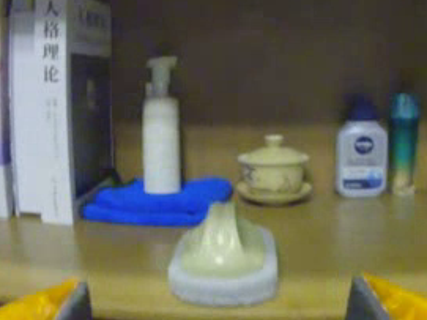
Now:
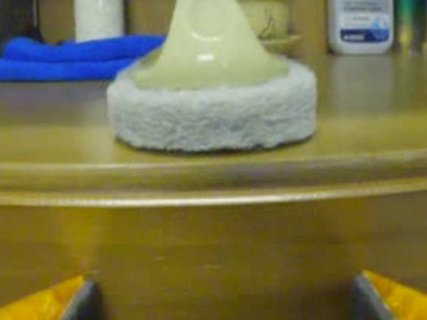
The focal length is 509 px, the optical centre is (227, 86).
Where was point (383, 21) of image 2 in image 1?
[378, 172]
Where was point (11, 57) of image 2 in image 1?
[100, 204]
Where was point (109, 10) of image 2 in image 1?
[169, 164]
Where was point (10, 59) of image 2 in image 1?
[99, 205]
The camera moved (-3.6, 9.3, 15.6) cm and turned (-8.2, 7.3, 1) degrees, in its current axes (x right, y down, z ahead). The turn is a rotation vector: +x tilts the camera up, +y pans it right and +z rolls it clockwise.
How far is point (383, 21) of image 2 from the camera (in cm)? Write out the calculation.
Same point in image 1: (378, 172)
Lens distortion: too large to triangulate
Estimated depth ≈ 43.6 cm
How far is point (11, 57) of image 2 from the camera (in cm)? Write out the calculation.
Same point in image 1: (100, 204)
Lens distortion: too large to triangulate
Estimated depth ≈ 33.4 cm
